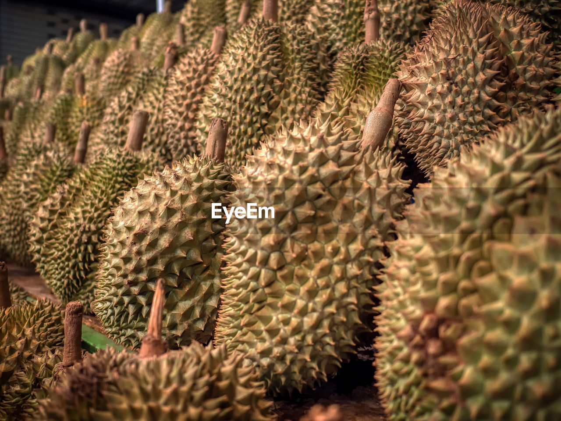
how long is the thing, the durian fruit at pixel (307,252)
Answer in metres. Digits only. 0.322
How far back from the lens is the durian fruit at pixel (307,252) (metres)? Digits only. 0.621
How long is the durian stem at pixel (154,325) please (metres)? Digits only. 0.070
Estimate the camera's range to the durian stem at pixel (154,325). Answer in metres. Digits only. 0.567
